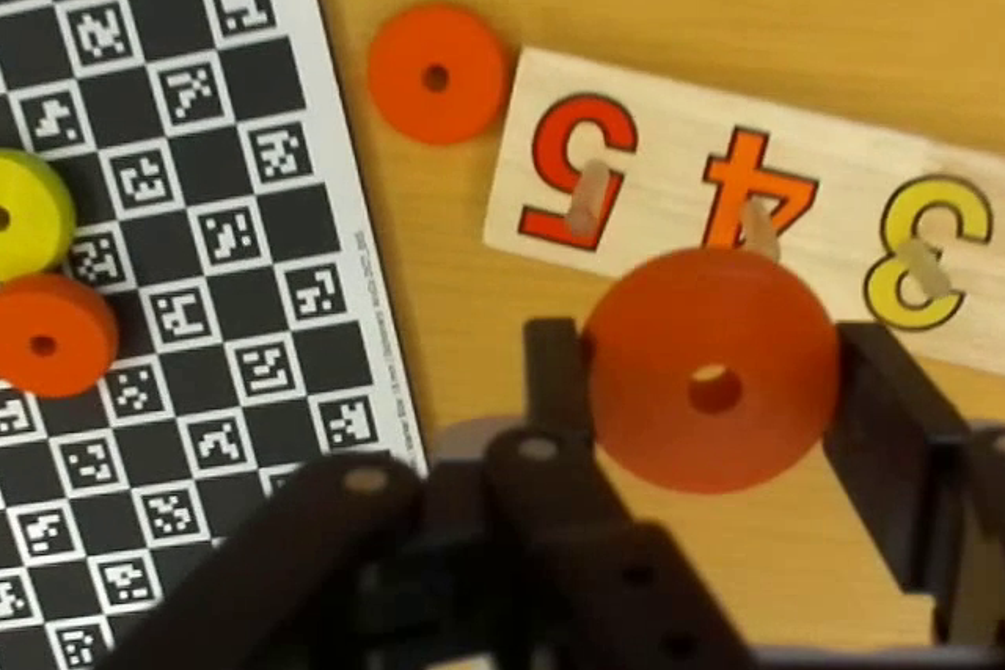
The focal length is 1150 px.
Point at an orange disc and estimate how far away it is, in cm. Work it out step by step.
Pixel: (708, 327)
Edge pixels: (704, 248), (725, 492)
Apparent span = √((725 − 704)² + (492 − 248)²) = 245 px
True span ≈ 3.5 cm
Distance from the camera = focal length × true span ÷ apparent span = 1150 × 3.5 ÷ 245 = 16.4 cm
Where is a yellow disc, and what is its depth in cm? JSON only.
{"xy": [3, 212], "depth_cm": 31.6}
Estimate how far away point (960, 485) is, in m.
0.123
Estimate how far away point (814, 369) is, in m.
0.159
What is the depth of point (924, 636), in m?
0.336
